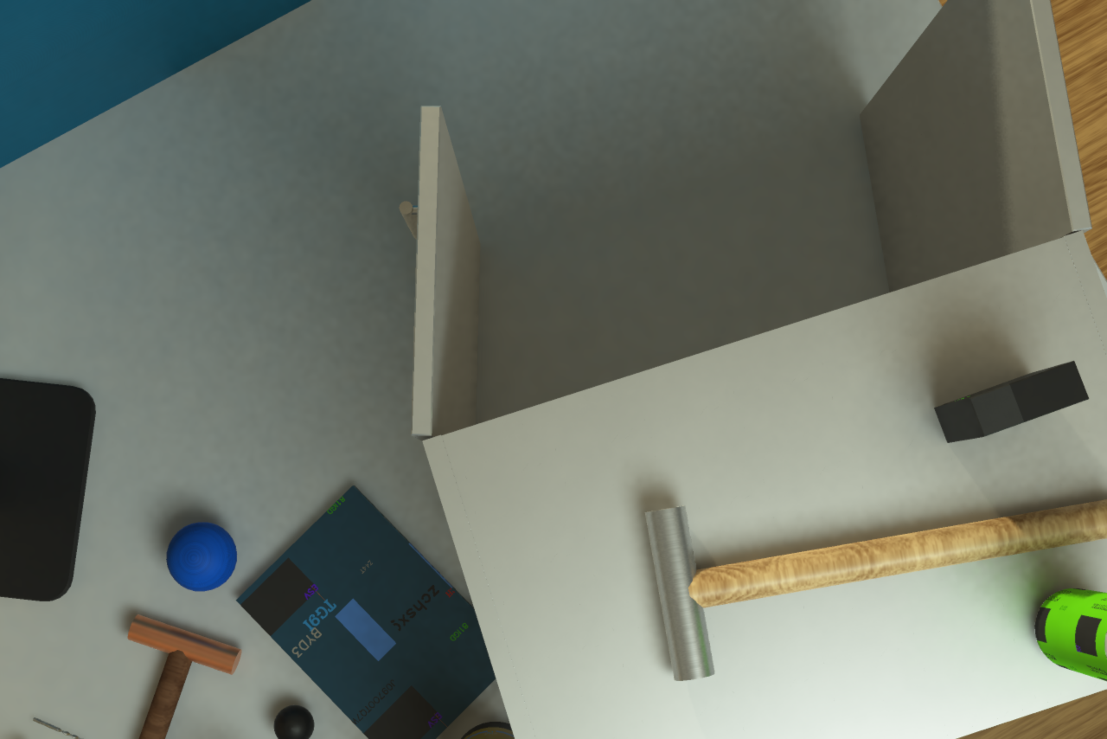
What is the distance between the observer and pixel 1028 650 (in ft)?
3.199

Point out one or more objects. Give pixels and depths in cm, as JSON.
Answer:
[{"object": "hammer", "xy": [834, 566], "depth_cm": 95.5}, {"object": "book", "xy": [373, 624], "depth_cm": 148.7}]

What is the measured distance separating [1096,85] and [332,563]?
168.0 cm

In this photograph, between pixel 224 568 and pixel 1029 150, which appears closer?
pixel 1029 150

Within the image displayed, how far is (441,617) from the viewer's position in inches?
58.56

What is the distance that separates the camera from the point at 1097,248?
248.9cm

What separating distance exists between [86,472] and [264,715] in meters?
0.306

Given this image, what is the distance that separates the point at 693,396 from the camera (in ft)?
3.252

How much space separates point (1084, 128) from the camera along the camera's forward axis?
2.508 meters

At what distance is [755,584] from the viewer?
954mm

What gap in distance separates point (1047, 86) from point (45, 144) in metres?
1.023

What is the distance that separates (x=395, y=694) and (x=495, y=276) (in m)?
0.436

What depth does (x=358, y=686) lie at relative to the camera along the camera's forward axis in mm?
1481

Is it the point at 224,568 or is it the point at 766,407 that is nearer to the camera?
the point at 766,407

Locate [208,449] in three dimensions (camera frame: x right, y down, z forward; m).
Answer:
(-0.354, 0.082, 1.518)

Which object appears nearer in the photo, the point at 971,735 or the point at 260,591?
the point at 260,591

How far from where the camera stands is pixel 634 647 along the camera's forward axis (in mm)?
976

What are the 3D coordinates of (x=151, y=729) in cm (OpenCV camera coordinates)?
(-39.8, 35.7, 146.6)
